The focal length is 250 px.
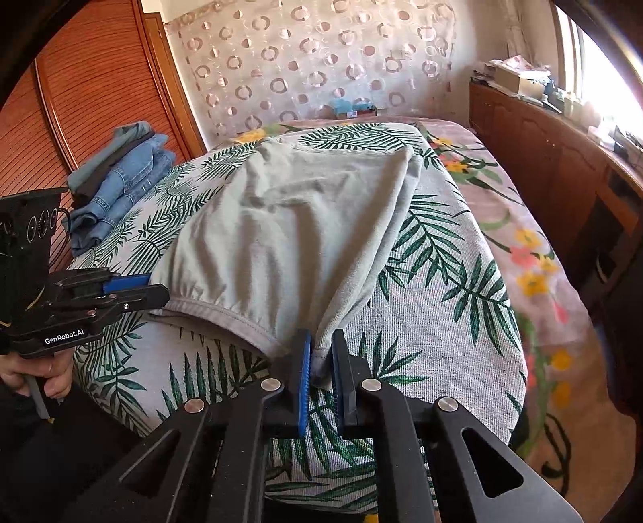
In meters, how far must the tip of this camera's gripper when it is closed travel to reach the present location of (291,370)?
0.043

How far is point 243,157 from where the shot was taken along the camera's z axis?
0.381m

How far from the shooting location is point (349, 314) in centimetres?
14.2

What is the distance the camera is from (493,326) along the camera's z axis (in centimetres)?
11.7

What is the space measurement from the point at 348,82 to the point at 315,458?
212.0cm

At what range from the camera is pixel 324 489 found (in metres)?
0.089

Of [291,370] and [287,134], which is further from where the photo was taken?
[287,134]

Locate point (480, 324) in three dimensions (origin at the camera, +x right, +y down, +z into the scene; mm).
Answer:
(94, 28, 122)

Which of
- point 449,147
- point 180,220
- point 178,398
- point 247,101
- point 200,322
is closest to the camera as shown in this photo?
point 178,398

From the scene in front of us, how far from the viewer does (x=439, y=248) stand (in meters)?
0.166

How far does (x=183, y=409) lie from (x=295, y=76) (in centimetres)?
215.0

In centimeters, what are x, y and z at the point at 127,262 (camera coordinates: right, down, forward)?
(-24.2, -1.9, 24.8)

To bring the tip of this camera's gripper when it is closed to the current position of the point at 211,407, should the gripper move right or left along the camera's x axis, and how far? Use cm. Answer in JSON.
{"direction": "left", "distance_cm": 3.6}

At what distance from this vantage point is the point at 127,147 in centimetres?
33.1

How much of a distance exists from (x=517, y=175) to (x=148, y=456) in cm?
167.7

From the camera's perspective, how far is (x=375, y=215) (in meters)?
0.187

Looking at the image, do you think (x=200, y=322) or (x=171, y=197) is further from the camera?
(x=171, y=197)

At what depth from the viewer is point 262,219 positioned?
20.5 centimetres

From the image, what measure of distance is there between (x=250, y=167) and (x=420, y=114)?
191.8 centimetres

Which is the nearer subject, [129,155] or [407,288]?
[407,288]

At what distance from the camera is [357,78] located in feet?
4.771

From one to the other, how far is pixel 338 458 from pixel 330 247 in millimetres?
131

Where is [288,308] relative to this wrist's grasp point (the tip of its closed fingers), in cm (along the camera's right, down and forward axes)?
(-2.0, -1.8, 2.1)

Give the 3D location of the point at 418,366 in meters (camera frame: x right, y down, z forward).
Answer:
(0.051, 0.046, 0.116)

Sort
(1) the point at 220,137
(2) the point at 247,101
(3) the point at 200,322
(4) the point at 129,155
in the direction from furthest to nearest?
(1) the point at 220,137, (2) the point at 247,101, (4) the point at 129,155, (3) the point at 200,322

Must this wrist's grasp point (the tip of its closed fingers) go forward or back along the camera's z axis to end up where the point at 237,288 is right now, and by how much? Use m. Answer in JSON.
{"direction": "forward", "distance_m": 0.034}

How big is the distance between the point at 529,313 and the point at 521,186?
3.799 ft
